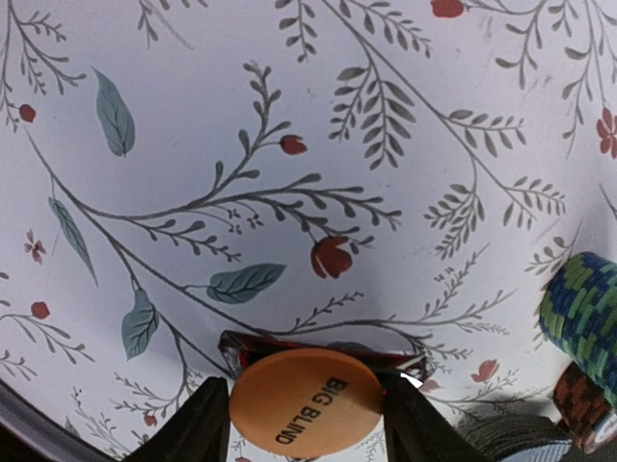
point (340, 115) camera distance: 8.1 centimeters
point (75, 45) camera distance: 7.0 centimeters
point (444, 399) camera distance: 11.0 centimeters
